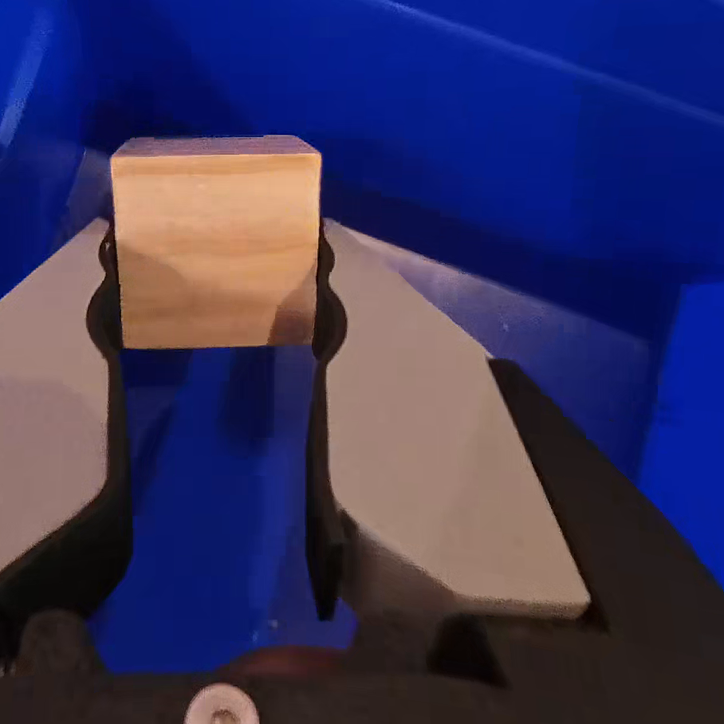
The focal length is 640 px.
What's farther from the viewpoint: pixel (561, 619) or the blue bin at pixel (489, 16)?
blue bin at pixel (489, 16)

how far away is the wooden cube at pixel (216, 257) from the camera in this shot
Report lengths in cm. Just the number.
11.5

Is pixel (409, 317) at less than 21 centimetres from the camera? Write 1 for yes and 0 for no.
1

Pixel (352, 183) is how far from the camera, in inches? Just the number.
7.3

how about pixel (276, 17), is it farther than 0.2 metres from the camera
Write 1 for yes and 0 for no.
0

